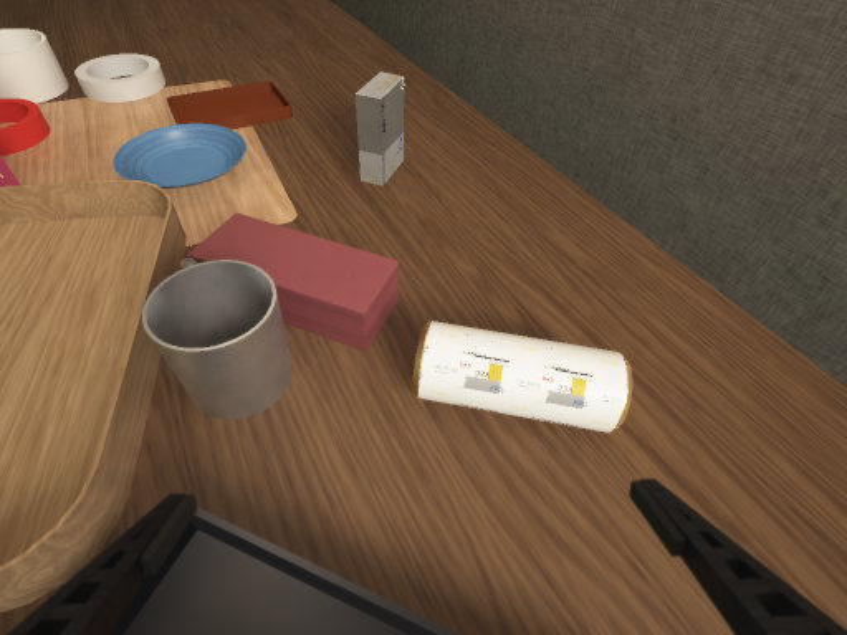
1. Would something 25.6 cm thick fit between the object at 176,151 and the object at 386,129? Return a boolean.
False
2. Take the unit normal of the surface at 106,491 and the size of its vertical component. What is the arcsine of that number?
0°.
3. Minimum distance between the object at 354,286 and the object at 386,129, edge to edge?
14.9 cm.
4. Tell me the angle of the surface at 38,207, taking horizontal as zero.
90°.
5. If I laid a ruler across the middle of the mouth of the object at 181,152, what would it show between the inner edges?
12.9 cm.
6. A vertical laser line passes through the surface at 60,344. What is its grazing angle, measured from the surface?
90°.
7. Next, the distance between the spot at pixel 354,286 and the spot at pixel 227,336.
10.3 cm.
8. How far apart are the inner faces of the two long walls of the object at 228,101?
8.3 cm.
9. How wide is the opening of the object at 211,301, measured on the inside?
7.1 cm.
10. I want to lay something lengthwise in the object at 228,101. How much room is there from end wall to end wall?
13.2 cm.
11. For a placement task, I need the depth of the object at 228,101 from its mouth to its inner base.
1.3 cm.
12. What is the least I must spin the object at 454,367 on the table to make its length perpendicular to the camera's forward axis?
11°.
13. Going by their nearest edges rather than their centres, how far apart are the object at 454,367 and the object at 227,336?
8.7 cm.
